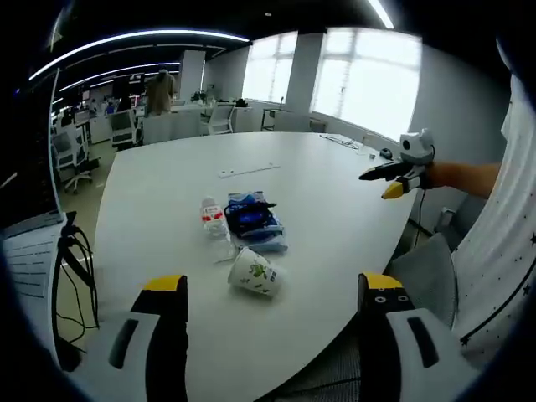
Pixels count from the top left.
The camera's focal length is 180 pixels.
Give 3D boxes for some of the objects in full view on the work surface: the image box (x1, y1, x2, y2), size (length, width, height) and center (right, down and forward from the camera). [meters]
- white paper cup: [228, 247, 283, 296], [0.082, 0.052, 0.064], [-0.019, 0.132, 0.276] m

